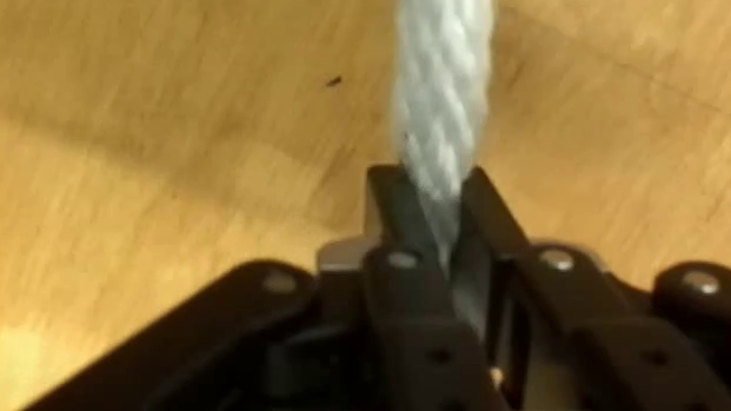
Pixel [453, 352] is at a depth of 0.101 m.
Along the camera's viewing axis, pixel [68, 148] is 0.195 m out.
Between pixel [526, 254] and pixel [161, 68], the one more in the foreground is pixel [526, 254].
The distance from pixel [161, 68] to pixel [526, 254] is 0.096 m.
